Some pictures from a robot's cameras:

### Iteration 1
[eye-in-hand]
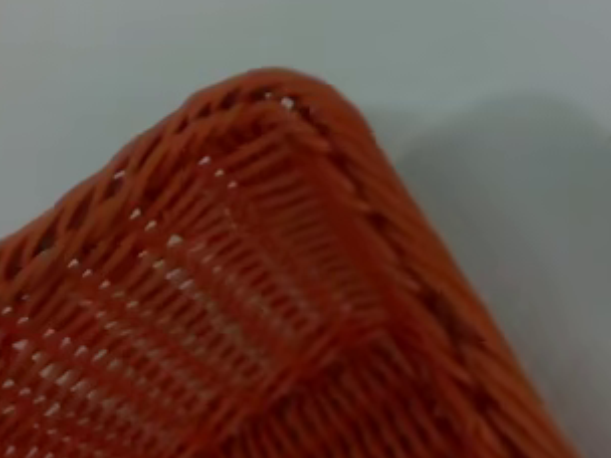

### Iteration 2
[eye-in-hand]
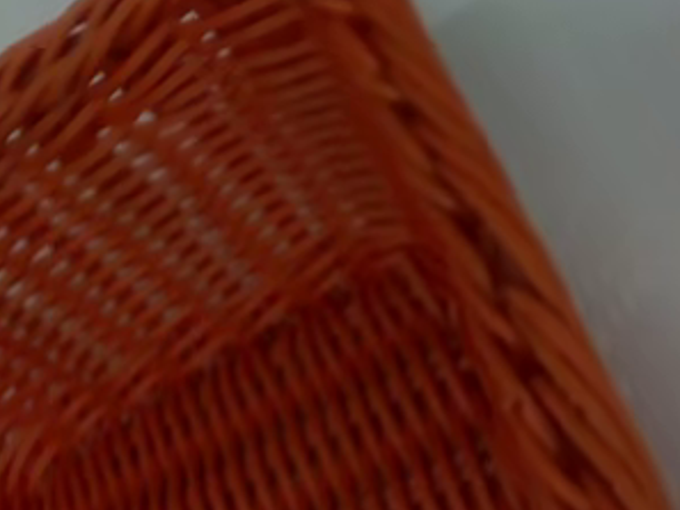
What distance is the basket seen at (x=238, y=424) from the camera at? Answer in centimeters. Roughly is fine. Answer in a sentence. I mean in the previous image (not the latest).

The basket seen at (x=238, y=424) lies at roughly 39 cm from the camera.

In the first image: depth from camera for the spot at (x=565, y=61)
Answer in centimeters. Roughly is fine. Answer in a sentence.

The distance from the camera to the spot at (x=565, y=61) is 36 cm.

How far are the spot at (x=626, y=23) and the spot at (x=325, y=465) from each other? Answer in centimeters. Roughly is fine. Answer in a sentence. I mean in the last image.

Measured in 3D, the distance from the spot at (x=626, y=23) to the spot at (x=325, y=465) is 12 cm.

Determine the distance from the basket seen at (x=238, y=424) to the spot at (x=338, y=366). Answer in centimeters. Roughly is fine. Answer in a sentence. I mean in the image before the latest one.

The distance of the basket seen at (x=238, y=424) from the spot at (x=338, y=366) is about 4 cm.

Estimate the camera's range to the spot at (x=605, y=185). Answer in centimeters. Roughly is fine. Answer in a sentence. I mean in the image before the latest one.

In camera coordinates, the spot at (x=605, y=185) has a depth of 34 cm.

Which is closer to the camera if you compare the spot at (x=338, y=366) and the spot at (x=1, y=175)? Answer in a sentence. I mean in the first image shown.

Of the spot at (x=338, y=366) and the spot at (x=1, y=175), nearest the camera position is the spot at (x=338, y=366).

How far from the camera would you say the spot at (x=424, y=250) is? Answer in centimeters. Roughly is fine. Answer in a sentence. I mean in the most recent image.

The spot at (x=424, y=250) lies at roughly 32 cm from the camera.

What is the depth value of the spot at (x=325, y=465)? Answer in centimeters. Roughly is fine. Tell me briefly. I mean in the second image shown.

The depth at the spot at (x=325, y=465) is 32 cm.

